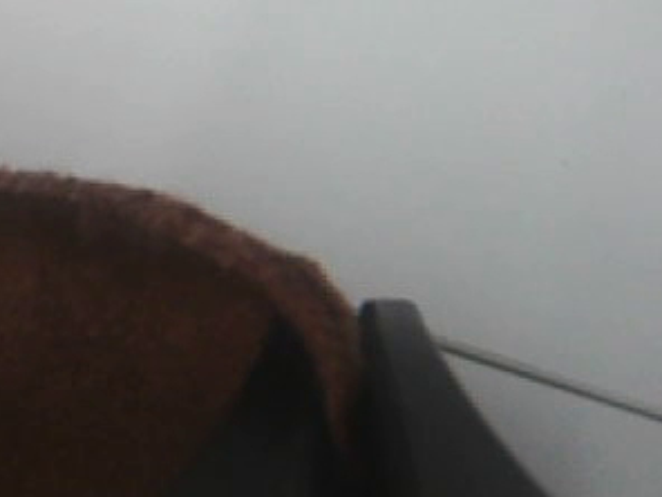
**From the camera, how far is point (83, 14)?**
22.9 cm.

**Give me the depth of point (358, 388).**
10.5 cm.

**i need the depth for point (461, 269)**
20.6 cm.

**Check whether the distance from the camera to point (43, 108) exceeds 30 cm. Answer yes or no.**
No.

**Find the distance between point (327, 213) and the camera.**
21.1 cm.

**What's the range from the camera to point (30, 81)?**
22.2 cm.

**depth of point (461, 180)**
21.5 cm.

